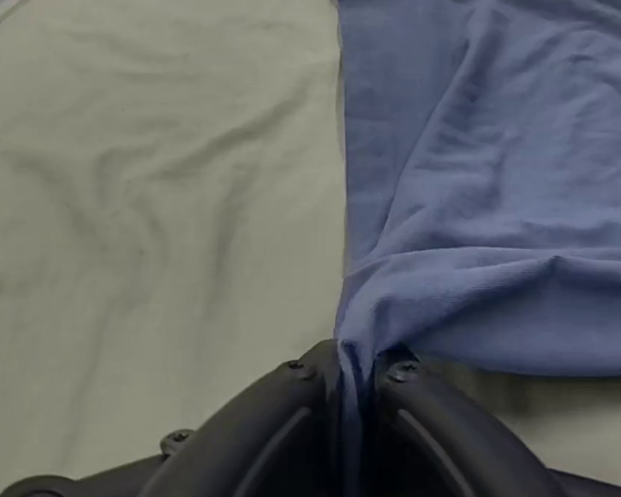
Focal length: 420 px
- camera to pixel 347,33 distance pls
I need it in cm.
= 32.5
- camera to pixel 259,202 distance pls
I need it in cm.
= 24.3
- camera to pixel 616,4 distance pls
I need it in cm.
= 30.0
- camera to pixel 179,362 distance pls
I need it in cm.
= 19.8
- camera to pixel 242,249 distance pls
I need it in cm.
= 22.7
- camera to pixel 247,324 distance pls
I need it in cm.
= 20.4
